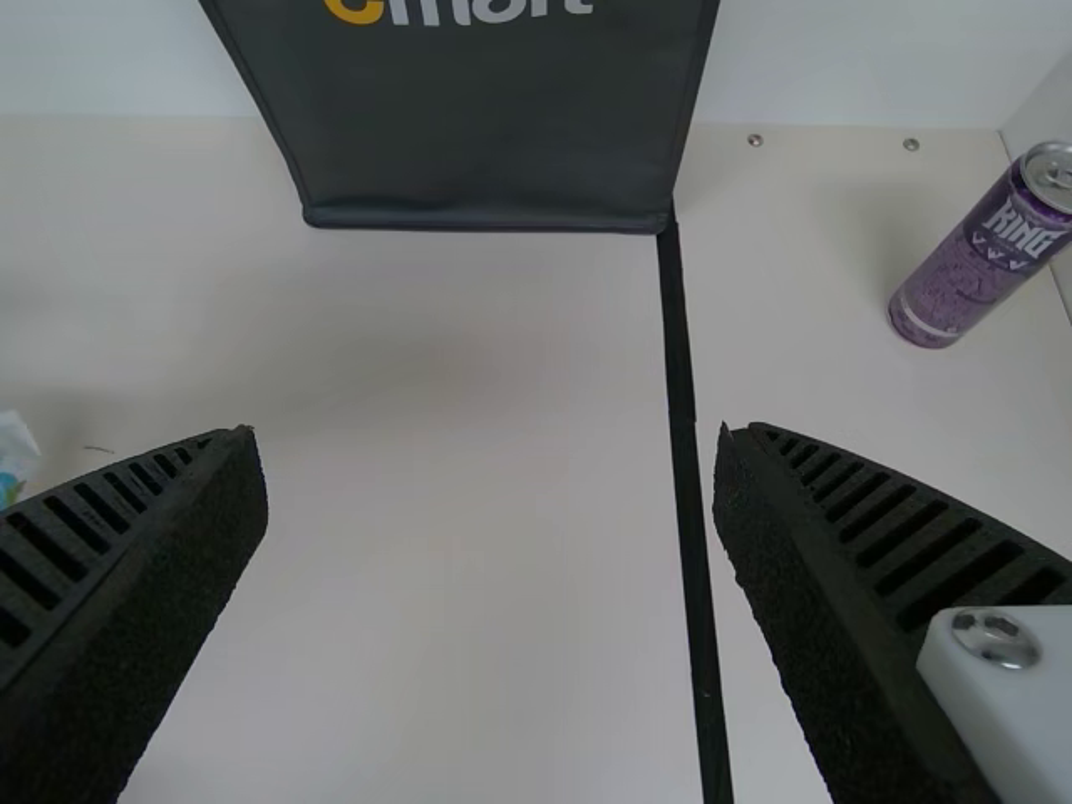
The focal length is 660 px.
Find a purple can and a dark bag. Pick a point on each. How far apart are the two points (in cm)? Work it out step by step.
Purple can: at (1017, 226), depth ~ 38.4 cm
Dark bag: at (414, 113), depth ~ 44.1 cm
Offset across the image ~ 37.7 cm
Depth offset = 44.1 - 38.4 = 5.7 cm
Straight-line distance = sqrt(offset across the image**2 + depth offset**2) = sqrt(37.7**2 + 5.7**2) = 38.1 cm
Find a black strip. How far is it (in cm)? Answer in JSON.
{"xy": [672, 275], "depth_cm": 52.5}
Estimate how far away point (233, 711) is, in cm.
39.1
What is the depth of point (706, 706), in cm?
39.5
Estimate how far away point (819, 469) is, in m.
0.098
